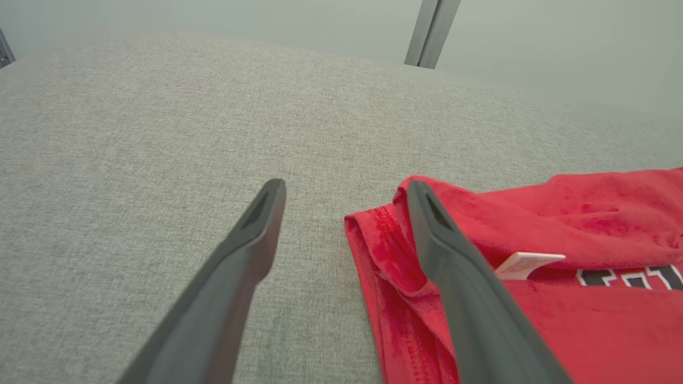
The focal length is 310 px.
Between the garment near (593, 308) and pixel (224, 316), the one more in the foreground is pixel (224, 316).
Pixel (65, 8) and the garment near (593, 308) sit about 996 mm from each other.
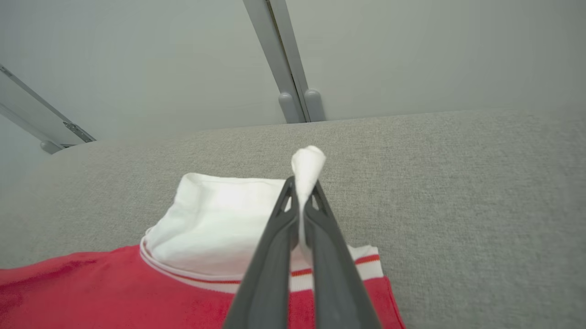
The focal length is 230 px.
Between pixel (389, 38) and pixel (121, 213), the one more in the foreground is pixel (121, 213).
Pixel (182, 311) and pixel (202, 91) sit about 569 mm from each other.
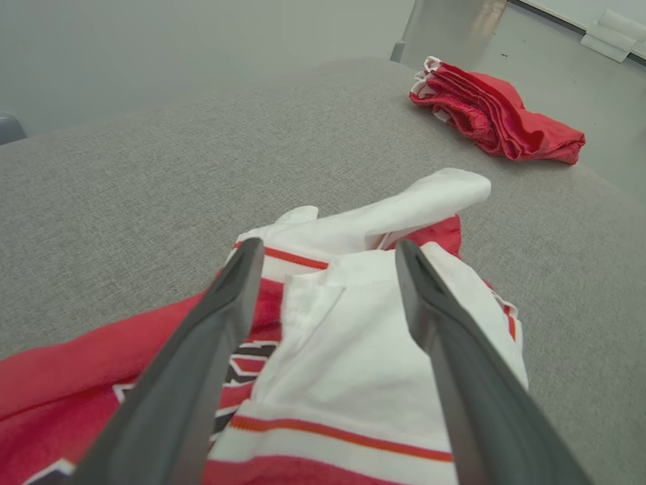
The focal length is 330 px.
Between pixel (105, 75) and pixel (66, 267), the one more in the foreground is pixel (66, 267).
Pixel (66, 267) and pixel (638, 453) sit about 327 mm from each other.
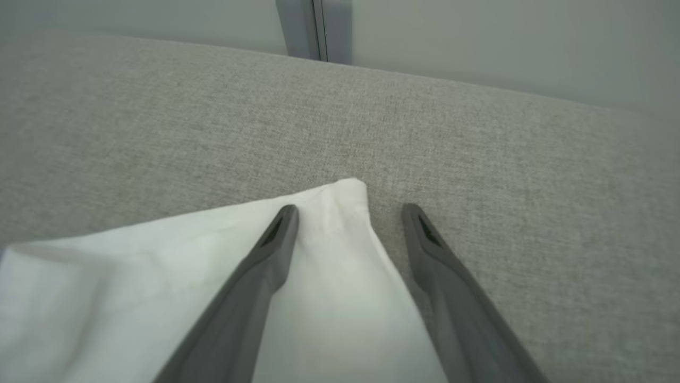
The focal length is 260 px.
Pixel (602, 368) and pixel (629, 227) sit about 57 mm from each other.
